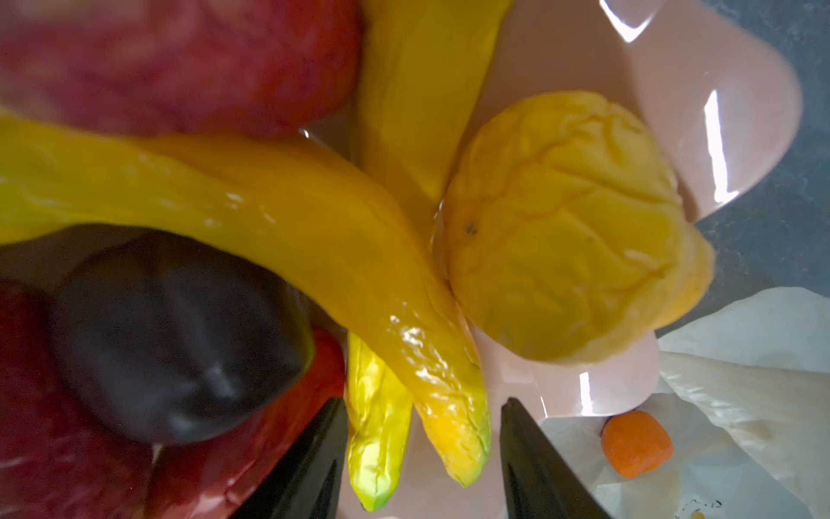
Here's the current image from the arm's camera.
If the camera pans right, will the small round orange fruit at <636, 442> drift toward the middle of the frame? yes
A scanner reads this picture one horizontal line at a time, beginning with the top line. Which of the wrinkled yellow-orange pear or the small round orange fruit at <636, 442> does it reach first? the wrinkled yellow-orange pear
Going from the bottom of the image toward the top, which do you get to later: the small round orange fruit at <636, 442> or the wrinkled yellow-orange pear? the wrinkled yellow-orange pear
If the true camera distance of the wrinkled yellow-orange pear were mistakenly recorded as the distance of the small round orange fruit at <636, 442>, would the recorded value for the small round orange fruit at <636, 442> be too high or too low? too low
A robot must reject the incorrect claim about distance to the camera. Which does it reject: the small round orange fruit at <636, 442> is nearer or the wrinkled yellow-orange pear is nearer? the small round orange fruit is nearer
